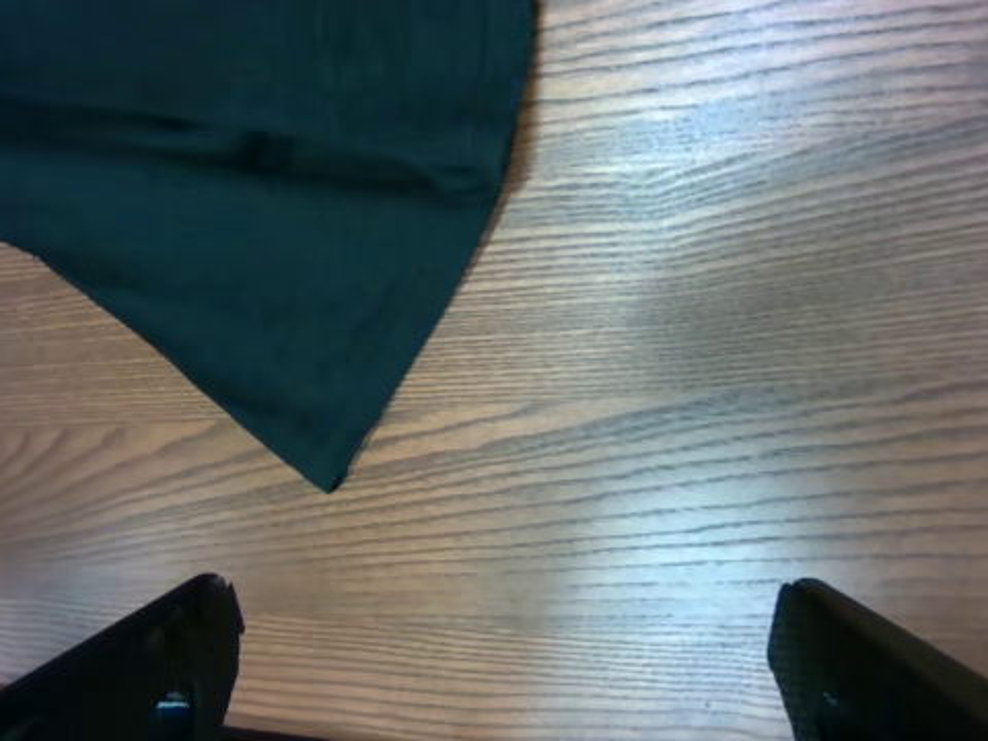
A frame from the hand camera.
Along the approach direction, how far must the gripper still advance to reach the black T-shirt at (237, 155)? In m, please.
approximately 0.256 metres

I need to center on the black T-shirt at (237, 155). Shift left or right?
left

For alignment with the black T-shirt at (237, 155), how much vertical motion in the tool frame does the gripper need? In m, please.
0.032 metres up

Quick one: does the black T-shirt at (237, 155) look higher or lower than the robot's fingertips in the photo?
higher

